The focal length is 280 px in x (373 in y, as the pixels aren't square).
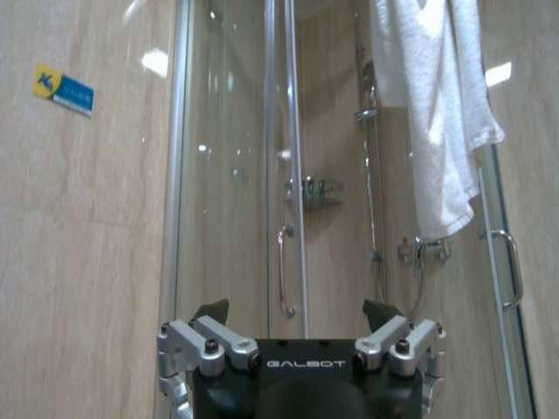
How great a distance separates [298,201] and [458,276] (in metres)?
0.86

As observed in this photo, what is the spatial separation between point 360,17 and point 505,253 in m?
1.23

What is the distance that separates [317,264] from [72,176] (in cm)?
114.1

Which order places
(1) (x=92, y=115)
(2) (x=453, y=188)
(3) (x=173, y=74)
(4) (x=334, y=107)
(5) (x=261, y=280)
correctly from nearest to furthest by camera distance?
(2) (x=453, y=188)
(5) (x=261, y=280)
(1) (x=92, y=115)
(3) (x=173, y=74)
(4) (x=334, y=107)

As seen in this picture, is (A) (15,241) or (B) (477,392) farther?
(B) (477,392)

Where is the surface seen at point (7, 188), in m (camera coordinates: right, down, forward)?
(-0.592, -0.038, 0.609)

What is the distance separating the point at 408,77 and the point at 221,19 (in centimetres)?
80.8

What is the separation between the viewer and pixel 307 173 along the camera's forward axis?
1.64m

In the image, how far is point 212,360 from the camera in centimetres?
12.5

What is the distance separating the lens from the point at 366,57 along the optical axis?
1.51m

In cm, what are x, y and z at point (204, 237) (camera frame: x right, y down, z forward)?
(-23.7, 5.7, 85.3)

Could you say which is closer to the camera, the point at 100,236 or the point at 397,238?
the point at 100,236

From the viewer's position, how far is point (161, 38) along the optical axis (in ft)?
3.15

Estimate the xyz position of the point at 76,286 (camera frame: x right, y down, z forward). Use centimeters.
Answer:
(-50.3, 13.5, 68.6)

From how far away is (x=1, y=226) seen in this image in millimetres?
595

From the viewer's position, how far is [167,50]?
97.2 centimetres

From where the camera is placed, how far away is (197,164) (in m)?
0.92

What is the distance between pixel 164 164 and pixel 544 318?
52.68 inches

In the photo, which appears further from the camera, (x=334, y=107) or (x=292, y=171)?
(x=334, y=107)

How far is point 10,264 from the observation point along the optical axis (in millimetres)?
600

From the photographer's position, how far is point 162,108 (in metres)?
0.94

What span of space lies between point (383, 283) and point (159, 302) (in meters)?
0.97

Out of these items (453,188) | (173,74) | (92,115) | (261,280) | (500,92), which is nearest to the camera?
(453,188)
